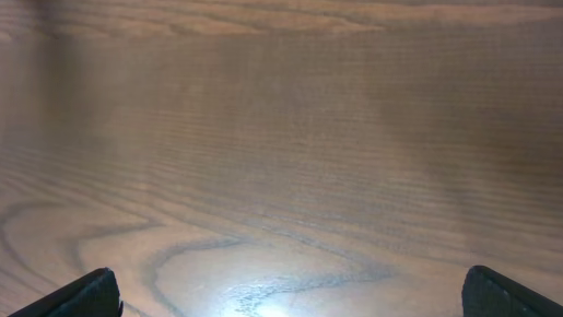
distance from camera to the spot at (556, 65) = 23 centimeters
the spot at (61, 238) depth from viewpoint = 34 centimeters
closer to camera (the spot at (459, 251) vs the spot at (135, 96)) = The spot at (459, 251)
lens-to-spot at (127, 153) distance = 34 centimeters
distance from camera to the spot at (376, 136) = 26 centimeters
